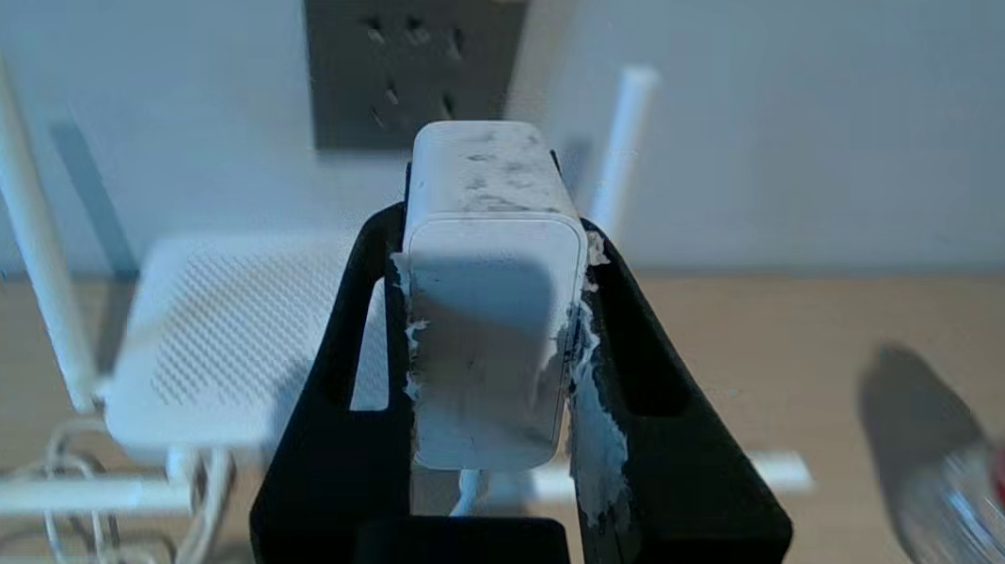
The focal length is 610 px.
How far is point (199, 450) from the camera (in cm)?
28.3
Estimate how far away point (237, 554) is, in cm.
28.1
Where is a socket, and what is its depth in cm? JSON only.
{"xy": [415, 55], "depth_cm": 26.1}
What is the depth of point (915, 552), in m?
0.297
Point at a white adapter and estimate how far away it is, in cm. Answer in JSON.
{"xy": [493, 333], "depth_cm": 10.7}
